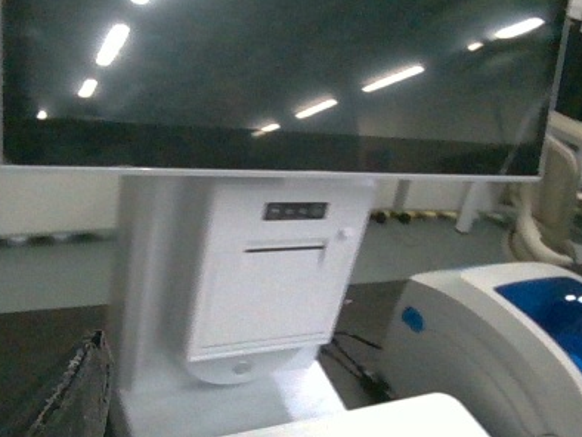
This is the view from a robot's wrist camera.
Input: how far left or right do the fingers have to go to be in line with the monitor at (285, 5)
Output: Left by 14 mm
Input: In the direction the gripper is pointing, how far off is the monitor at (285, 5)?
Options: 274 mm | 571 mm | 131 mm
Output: 274 mm
